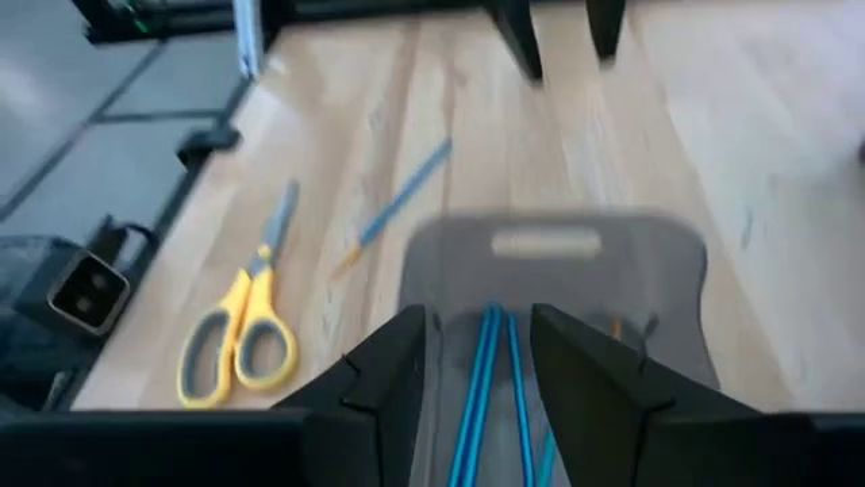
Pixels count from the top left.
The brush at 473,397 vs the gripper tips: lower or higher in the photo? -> lower
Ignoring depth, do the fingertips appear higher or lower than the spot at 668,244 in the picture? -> lower
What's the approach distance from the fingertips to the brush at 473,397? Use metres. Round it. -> about 0.10 m
